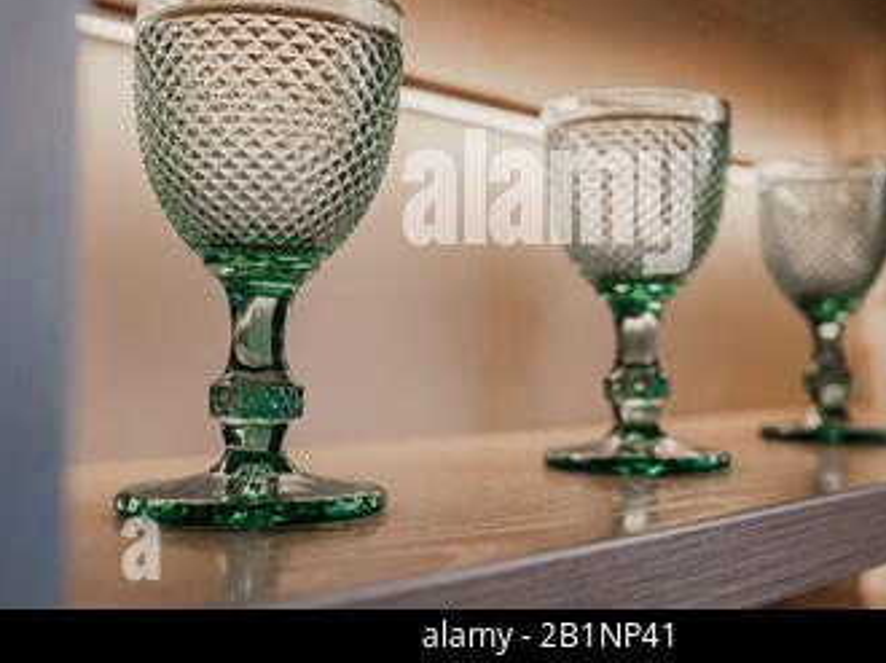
est. distance the smoky grey glass goblet located at column 637, row 245 to the spot at column 600, row 264:
2.0 cm
measured depth of the smoky grey glass goblet located at column 637, row 245:
89.5 cm
line length the clear glass goblet located at column 261, row 197 to the wine glass foot located at column 251, row 500:
9.7 cm
measured distance the spot at column 444, row 170 to the spot at column 374, row 124:
39.4 cm
